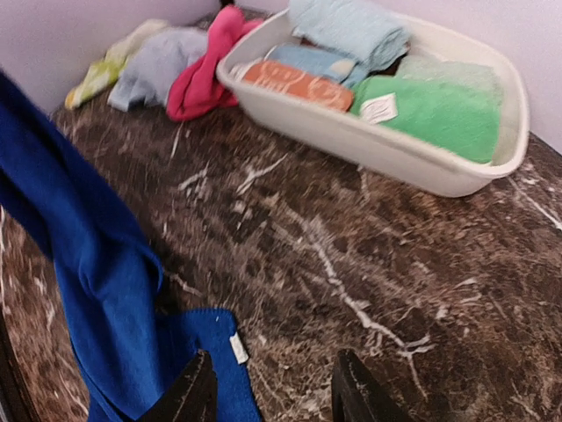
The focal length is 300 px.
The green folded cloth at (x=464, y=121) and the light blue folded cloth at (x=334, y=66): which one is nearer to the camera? The green folded cloth.
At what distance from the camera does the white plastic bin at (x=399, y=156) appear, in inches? Roughly 10.0 inches.
